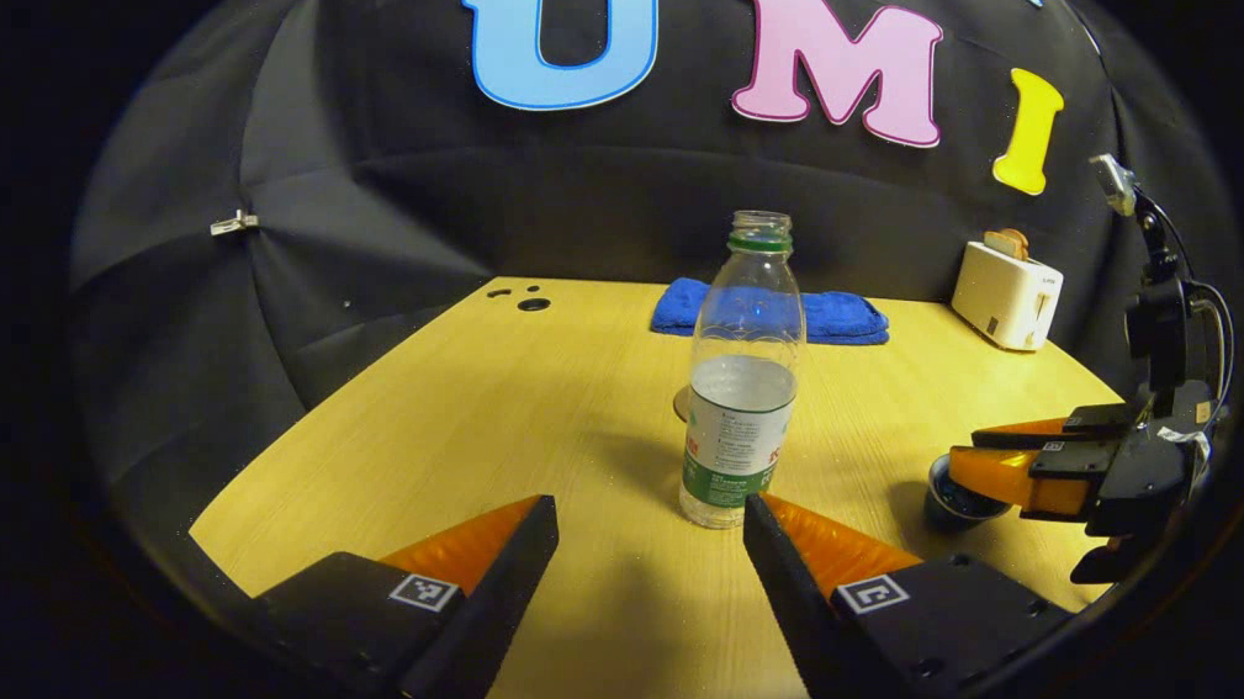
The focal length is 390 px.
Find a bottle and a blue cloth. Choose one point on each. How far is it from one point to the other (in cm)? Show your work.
Bottle: pixel (748, 337), depth ≈ 17.1 cm
Blue cloth: pixel (847, 322), depth ≈ 47.2 cm
Offset in the image plane ≈ 22.2 cm
Depth offset = 47.2 − 17.1 = 30.1 cm
Distance = √(offset in the image plane² + depth offset²) = √(22.2² + 30.1²) = 37.4 cm
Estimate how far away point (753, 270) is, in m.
0.166
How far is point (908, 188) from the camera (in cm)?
49.8
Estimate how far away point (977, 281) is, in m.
0.503
